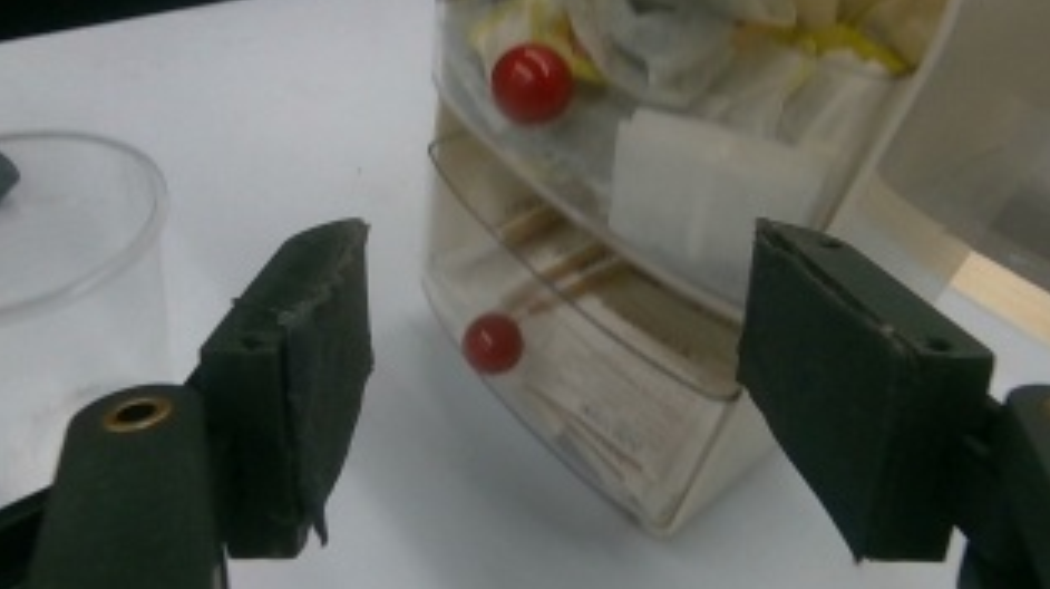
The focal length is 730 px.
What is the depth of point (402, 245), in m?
0.315
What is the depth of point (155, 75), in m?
0.403
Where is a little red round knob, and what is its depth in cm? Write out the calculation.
Pixel: (493, 343)
Edge pixels: (493, 312), (493, 373)
Span in pixels = 373 − 312 = 61 px
Physical span ≈ 1.7 cm
Depth = focal length × physical span ÷ span in pixels = 730 × 1.7 ÷ 61 = 20.3 cm
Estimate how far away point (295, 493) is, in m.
0.073
